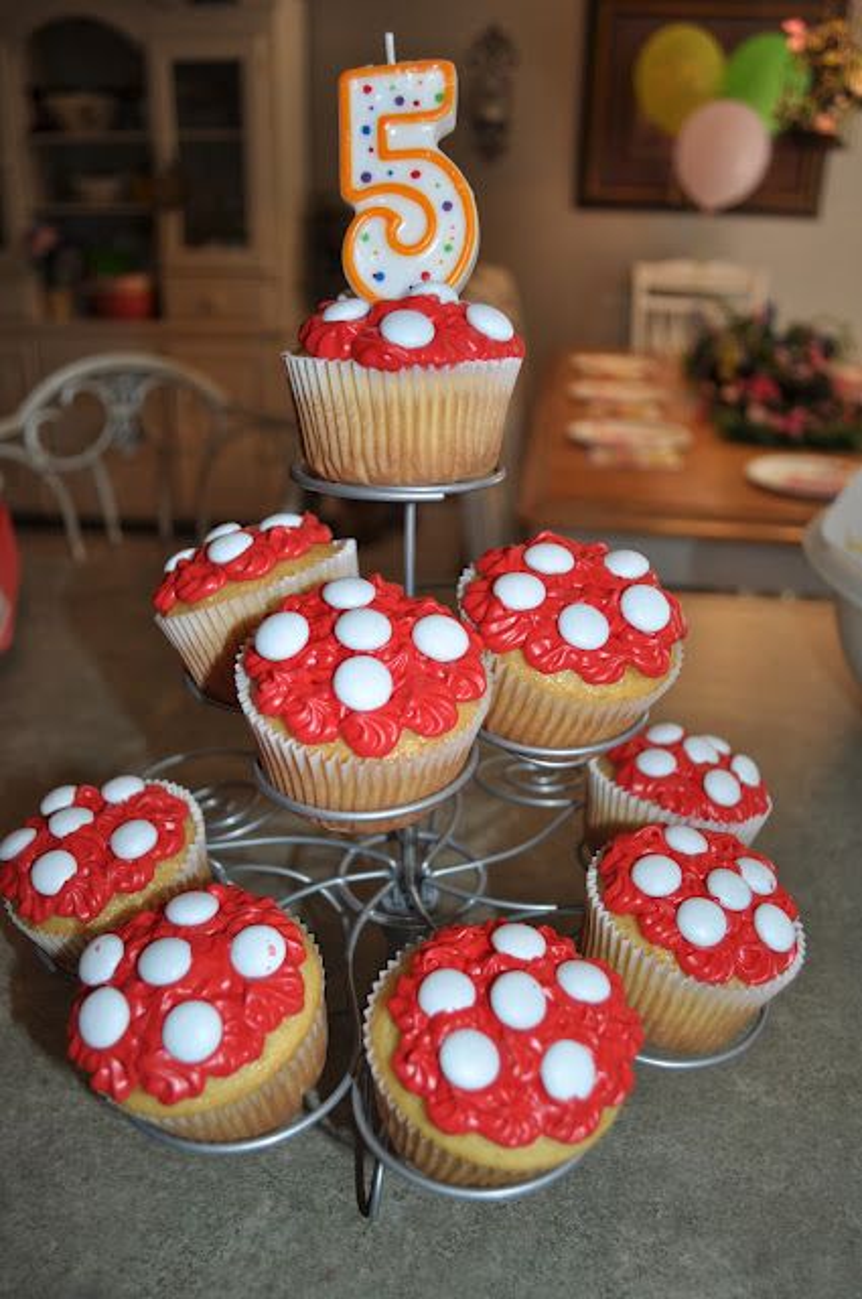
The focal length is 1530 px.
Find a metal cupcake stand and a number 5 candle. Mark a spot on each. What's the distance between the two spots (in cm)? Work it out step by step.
Metal cupcake stand: at (390, 885), depth ≈ 48.1 cm
Number 5 candle: at (404, 179), depth ≈ 44.7 cm
Gap across the image ≈ 21.2 cm
Depth gap = 48.1 - 44.7 = 3.4 cm
Total distance = sqrt(gap across the image^2 + depth gap^2) = sqrt(21.2^2 + 3.4^2) = 21.5 cm
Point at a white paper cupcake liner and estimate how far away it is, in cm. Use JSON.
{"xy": [400, 419], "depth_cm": 44.9}
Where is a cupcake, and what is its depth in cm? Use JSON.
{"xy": [497, 1052], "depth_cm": 37.2}
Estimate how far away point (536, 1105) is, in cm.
37.0
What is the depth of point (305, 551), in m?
0.474
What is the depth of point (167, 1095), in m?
0.375
